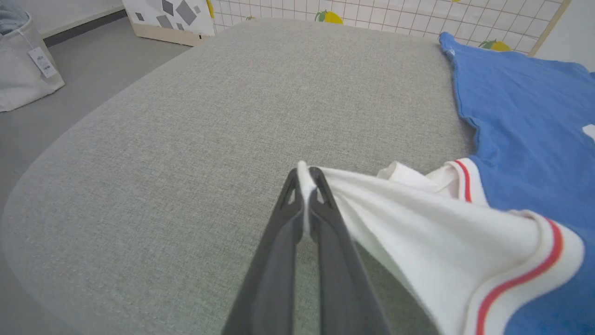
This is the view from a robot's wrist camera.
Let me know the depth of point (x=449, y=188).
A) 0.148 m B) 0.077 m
A
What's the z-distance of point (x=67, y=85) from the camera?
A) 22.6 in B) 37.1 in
B
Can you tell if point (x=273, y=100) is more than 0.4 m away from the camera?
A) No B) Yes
A
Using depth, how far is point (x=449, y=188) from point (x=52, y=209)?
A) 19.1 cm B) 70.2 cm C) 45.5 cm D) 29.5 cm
D
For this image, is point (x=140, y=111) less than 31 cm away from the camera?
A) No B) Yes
B
